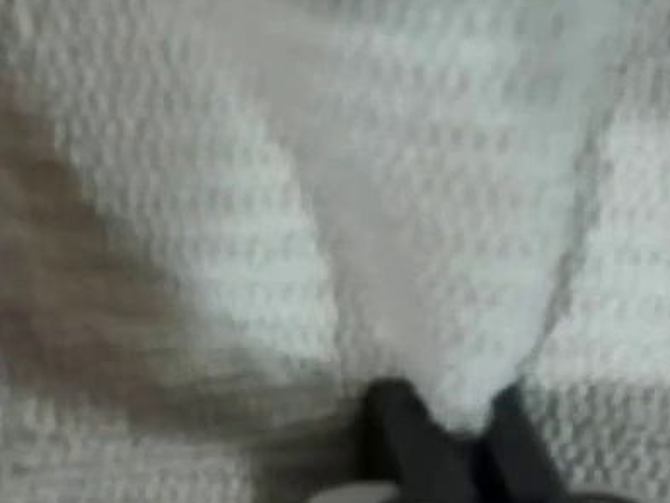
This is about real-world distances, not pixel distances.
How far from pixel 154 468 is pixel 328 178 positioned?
45 mm

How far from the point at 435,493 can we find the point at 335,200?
39 mm

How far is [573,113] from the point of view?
15.7 cm

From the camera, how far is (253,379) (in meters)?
0.160

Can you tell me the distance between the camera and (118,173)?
0.152m

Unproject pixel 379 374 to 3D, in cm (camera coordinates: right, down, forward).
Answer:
(0.6, 1.6, 16.2)

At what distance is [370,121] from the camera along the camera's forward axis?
0.494ft

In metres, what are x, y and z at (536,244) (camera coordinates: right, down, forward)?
(0.024, -0.001, 0.157)

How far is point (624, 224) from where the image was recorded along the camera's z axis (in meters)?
0.164

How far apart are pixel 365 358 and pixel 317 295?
10mm

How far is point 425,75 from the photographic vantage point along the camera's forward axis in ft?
0.490

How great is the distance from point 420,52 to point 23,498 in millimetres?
76

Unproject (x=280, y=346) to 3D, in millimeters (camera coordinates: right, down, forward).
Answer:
(-7, 12, 159)

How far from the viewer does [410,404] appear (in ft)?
0.527

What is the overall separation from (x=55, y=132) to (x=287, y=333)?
0.038 m

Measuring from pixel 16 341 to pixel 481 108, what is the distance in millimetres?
64

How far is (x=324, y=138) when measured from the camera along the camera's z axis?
15.2 cm

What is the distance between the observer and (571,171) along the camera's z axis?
15.9 centimetres
